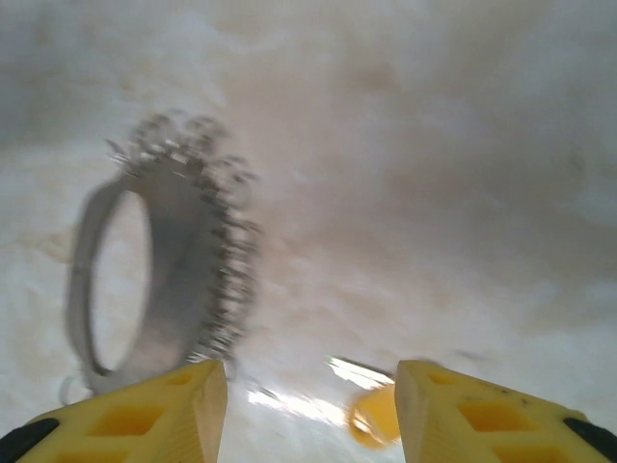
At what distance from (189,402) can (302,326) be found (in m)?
0.11

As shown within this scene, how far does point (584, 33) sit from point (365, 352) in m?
0.14

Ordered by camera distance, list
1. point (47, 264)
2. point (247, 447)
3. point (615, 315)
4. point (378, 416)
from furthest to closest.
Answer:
point (47, 264) > point (247, 447) > point (378, 416) > point (615, 315)

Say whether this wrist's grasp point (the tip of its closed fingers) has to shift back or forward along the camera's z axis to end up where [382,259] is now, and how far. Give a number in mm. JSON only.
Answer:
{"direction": "forward", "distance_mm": 66}

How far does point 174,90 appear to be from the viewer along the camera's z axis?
0.683 feet

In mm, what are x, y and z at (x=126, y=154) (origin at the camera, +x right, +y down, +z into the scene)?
(-108, -48, 225)

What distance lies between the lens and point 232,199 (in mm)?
192

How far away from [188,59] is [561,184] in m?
0.19

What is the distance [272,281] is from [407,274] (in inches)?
2.52

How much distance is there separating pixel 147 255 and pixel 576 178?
0.21 m

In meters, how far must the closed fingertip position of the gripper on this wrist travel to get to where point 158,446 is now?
0.04

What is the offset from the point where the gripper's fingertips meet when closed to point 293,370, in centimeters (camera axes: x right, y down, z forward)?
(-0.8, 2.8, 8.4)

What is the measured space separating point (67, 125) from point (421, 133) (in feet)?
0.75

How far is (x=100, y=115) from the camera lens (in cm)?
23.5

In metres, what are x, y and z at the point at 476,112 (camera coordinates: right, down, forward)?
(0.064, -0.047, 0.143)

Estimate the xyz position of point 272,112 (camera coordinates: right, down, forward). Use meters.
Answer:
(-0.017, -0.059, 0.181)

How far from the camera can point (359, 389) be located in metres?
0.16

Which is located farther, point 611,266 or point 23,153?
point 23,153

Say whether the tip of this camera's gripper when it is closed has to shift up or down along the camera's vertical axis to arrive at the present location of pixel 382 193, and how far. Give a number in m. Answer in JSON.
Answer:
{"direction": "up", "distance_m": 0.053}

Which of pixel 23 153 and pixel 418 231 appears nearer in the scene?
pixel 418 231

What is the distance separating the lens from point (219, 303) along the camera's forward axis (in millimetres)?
196

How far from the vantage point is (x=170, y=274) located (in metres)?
0.21

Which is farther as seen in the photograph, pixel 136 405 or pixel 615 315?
pixel 615 315

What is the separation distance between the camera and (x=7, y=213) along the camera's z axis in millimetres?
280

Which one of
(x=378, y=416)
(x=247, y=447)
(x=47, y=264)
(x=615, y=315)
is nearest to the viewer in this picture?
(x=615, y=315)

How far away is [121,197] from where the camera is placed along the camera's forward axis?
227 millimetres

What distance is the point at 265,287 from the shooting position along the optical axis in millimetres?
184
